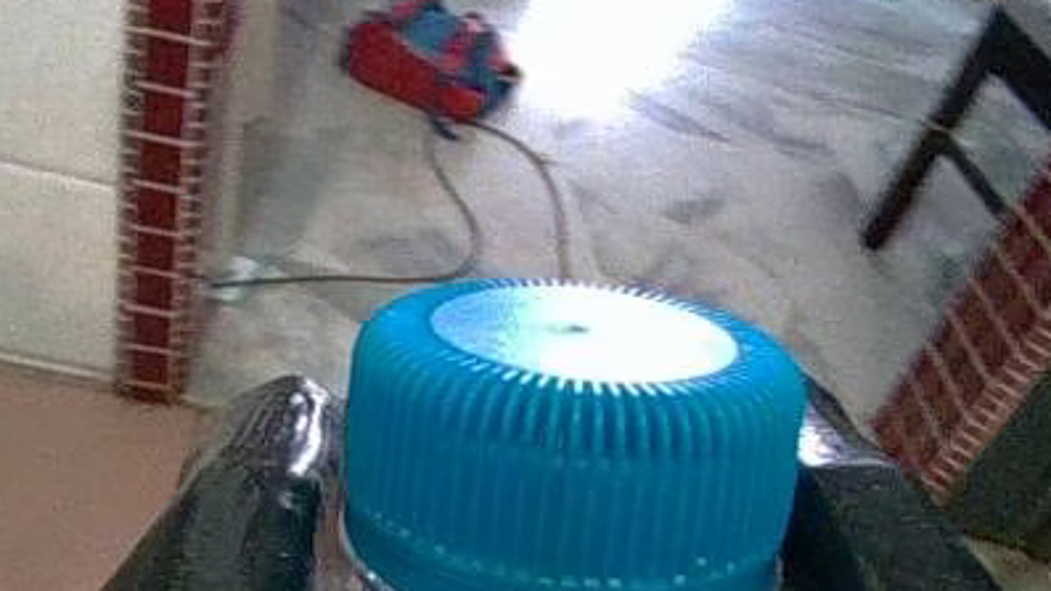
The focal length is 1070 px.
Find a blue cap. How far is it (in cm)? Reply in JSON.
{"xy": [573, 462], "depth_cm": 6.1}
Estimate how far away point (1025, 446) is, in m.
1.12
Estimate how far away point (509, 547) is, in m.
0.06
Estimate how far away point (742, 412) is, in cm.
6.3
